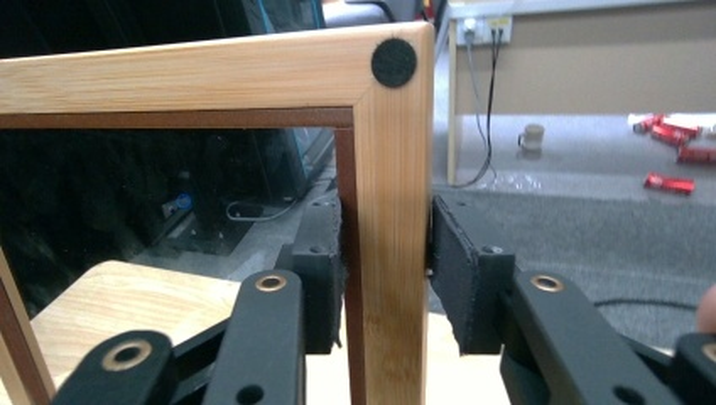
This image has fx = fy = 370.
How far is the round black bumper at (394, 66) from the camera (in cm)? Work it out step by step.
Physical size ≈ 1.0 cm
Opposite edges: (394, 37), (394, 88)
Apparent size = 88 − 37 = 51 px
Distance = focal length × physical size / apparent size = 370 × 1.0 / 51 = 7.3 cm
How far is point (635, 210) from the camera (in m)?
1.330
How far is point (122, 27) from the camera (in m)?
1.100
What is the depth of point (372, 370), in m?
0.106
